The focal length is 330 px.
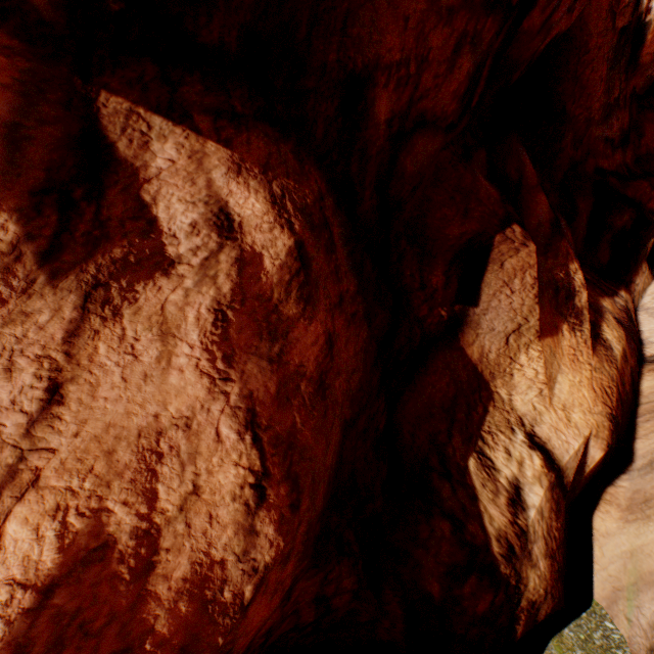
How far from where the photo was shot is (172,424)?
187 centimetres

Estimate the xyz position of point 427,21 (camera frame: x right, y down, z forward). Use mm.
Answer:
(1026, -3110, 3334)

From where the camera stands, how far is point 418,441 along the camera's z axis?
3.70 metres

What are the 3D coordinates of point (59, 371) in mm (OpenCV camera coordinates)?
(-1419, 236, 1736)

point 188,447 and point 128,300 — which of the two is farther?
point 128,300

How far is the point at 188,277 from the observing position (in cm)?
218

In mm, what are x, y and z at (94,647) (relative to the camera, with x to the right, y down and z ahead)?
(-1070, 1474, 1505)

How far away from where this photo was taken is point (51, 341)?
1767 millimetres

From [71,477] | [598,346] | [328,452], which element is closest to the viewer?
[71,477]

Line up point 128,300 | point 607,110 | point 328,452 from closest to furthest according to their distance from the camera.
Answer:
point 128,300 → point 328,452 → point 607,110

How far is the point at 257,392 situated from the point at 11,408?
123cm

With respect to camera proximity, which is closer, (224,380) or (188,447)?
(188,447)

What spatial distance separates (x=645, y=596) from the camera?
385 cm

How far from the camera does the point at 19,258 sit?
5.88 ft

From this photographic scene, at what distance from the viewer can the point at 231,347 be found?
2.20 meters

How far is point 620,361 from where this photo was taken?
4840mm

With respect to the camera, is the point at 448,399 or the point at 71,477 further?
the point at 448,399

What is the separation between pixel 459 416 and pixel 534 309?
5.75ft

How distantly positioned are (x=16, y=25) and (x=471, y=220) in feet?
14.2

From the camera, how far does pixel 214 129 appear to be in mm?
2617

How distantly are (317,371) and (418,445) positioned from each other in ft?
6.00

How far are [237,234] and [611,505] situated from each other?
5.98 m

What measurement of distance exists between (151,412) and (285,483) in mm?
907
